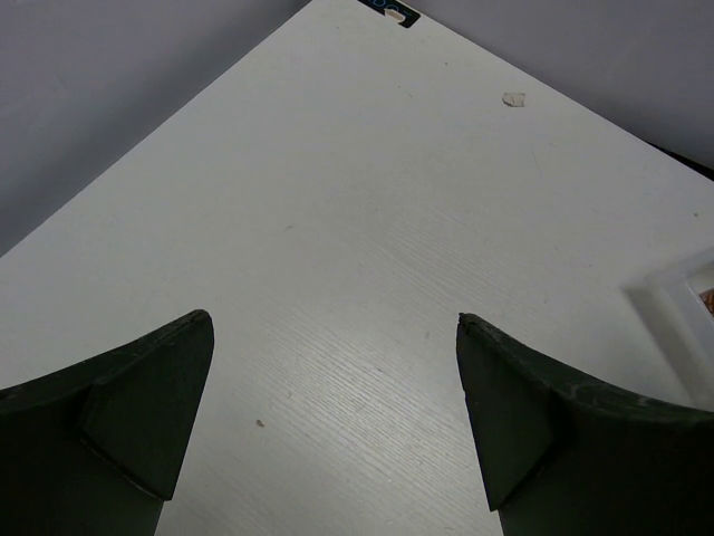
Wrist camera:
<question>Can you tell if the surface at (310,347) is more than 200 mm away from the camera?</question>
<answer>yes</answer>
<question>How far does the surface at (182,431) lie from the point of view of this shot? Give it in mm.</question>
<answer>123 mm</answer>
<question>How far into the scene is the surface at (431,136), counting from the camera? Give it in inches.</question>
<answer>18.2 in</answer>
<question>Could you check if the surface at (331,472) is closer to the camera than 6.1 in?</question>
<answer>no</answer>
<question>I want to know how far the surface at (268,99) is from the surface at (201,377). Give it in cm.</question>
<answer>38.5 cm</answer>
